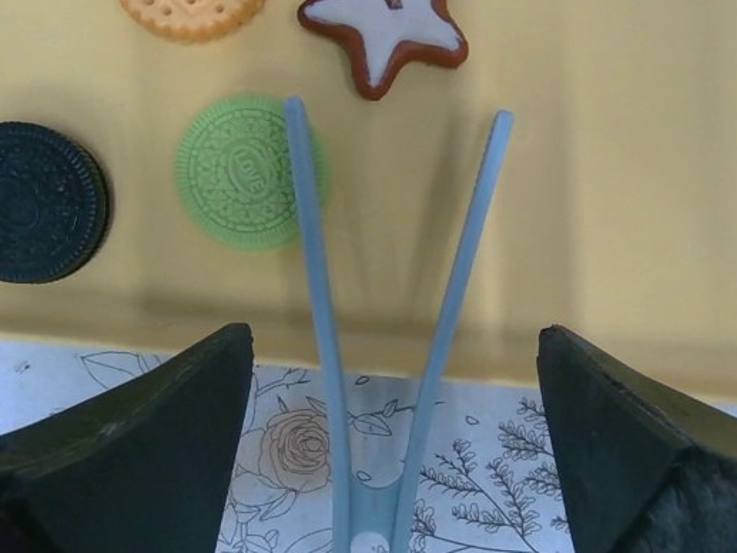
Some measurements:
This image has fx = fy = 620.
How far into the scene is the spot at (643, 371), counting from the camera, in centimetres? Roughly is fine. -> 18cm
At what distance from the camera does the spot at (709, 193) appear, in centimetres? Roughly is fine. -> 18cm
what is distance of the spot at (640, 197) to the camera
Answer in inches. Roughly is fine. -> 7in
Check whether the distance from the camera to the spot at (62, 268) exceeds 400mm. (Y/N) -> N
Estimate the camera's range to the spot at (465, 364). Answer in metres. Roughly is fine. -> 0.18m
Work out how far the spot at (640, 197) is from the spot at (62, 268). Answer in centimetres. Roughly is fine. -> 17cm
